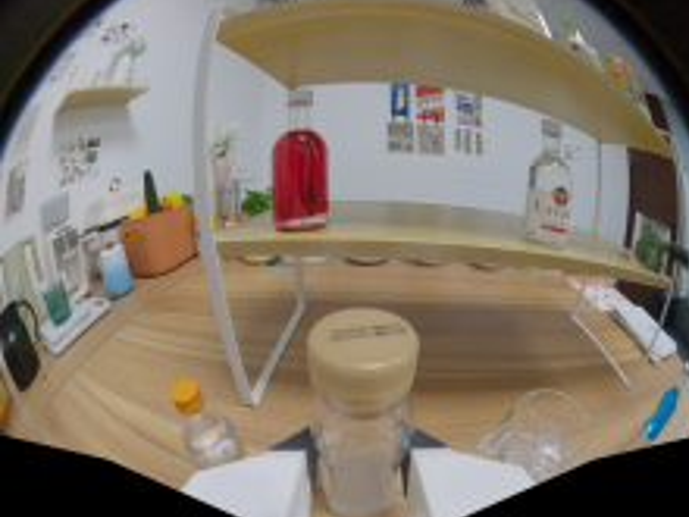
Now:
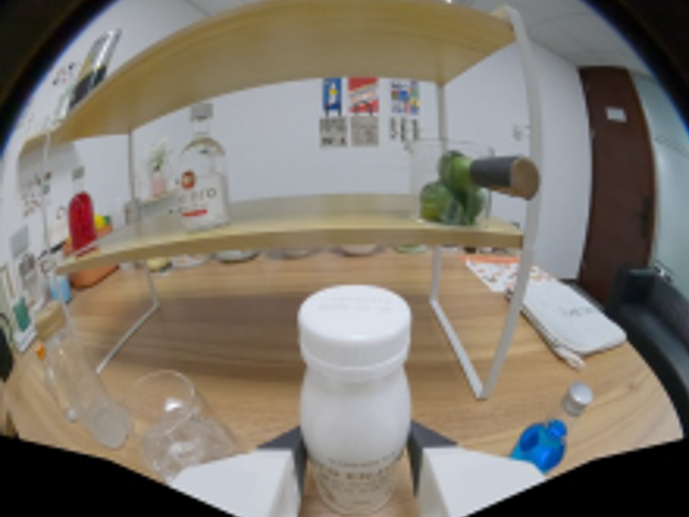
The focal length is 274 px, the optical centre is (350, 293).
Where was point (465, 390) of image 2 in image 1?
[619, 382]
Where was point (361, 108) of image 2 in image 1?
[428, 116]
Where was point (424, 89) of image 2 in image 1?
[487, 103]
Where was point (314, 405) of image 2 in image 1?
moved
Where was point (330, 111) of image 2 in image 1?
[397, 116]
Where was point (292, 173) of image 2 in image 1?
[358, 175]
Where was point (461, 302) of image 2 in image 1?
[589, 318]
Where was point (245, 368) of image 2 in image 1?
[482, 379]
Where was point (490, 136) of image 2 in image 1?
hidden
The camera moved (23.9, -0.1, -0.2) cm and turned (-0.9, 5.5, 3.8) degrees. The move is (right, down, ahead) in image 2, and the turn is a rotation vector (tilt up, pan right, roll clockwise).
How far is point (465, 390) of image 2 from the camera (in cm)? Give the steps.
In image 1: (619, 382)
Lens distortion: too large to triangulate
Estimated depth ≈ 24.4 cm
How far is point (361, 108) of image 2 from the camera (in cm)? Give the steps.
In image 1: (428, 116)
Lens distortion: too large to triangulate
Estimated depth ≈ 160.7 cm
